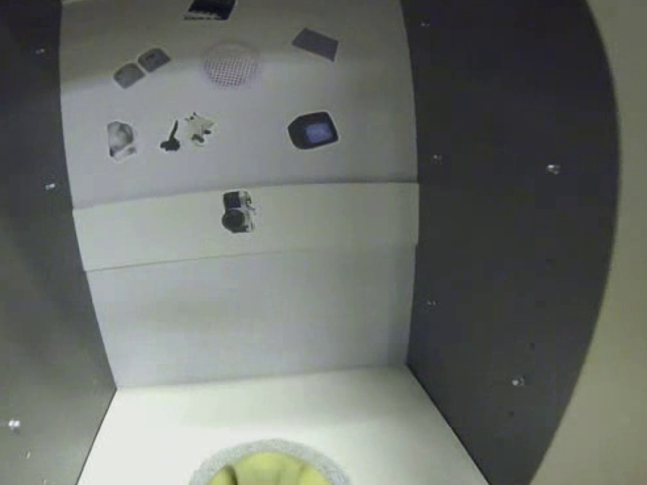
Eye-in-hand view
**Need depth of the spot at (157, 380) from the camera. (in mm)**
429

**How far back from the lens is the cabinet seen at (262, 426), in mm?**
357

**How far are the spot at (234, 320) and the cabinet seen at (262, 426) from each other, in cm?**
13.5

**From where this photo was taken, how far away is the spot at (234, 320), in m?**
0.440

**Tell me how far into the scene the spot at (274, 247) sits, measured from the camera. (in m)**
0.432

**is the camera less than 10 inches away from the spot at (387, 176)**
No.

